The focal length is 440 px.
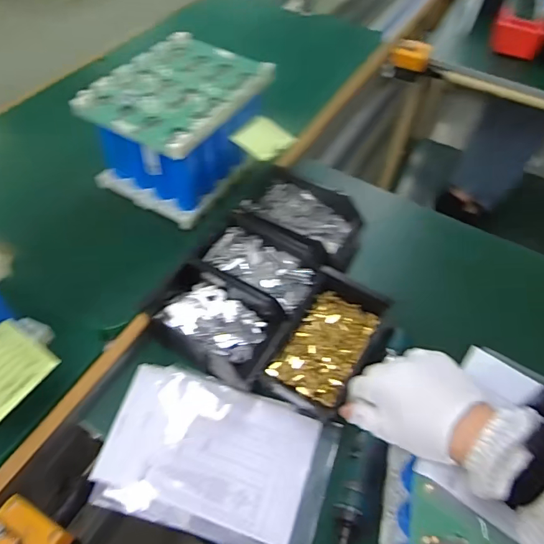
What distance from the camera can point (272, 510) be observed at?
0.493 metres

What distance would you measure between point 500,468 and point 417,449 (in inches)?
2.58

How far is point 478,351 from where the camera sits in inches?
17.33

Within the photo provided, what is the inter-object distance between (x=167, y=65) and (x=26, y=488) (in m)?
0.608

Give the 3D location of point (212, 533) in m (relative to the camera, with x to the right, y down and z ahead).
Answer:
(-0.064, 0.281, 0.476)

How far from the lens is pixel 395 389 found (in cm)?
39.6

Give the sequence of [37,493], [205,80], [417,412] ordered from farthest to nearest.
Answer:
[205,80], [37,493], [417,412]

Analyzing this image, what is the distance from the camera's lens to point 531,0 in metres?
1.415

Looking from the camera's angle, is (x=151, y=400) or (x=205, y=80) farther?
(x=205, y=80)

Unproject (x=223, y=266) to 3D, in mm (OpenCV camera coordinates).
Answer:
(-69, -7, 627)

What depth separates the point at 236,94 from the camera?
2.082 feet

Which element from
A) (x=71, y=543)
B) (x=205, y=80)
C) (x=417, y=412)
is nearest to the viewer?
(x=417, y=412)

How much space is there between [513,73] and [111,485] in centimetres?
138.8

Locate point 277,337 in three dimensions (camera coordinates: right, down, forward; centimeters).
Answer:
(0.7, 8.4, 57.6)

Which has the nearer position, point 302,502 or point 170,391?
point 302,502

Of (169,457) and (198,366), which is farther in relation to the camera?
(198,366)

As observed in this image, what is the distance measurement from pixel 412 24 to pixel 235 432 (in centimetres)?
113.0

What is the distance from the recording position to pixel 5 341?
18.35 inches

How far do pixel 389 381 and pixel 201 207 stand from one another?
41.0 cm

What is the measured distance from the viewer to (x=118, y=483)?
1.620 ft

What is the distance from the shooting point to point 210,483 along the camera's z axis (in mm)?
507

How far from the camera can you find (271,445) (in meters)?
0.537

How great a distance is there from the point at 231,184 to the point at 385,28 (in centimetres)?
76.4
